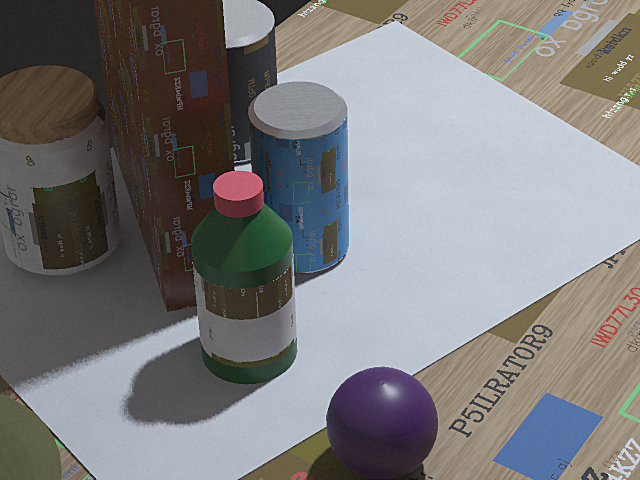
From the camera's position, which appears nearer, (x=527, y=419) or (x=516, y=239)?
(x=527, y=419)

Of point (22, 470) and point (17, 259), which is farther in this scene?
point (17, 259)

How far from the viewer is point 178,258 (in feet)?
3.314

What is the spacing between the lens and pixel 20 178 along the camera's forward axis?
1.010m

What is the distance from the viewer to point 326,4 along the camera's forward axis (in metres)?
1.354

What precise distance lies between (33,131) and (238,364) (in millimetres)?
201

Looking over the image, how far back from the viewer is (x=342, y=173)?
1.026 meters

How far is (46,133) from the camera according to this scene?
0.990m

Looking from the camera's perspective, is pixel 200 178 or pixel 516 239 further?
pixel 516 239

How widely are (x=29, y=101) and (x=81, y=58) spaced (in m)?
2.054

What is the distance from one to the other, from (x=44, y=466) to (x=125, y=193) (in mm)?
287

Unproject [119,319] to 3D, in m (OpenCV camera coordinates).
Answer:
(-0.136, 0.054, 1.032)

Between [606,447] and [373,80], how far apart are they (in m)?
0.432

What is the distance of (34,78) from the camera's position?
1.031 metres

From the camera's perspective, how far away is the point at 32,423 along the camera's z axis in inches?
36.93

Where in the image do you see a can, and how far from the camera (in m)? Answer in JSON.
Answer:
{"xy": [304, 167], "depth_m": 1.002}

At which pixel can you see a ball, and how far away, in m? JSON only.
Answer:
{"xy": [382, 423], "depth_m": 0.874}

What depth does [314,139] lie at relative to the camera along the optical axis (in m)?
0.990

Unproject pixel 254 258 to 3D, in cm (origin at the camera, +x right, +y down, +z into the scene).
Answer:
(-4.0, 1.1, 92.1)
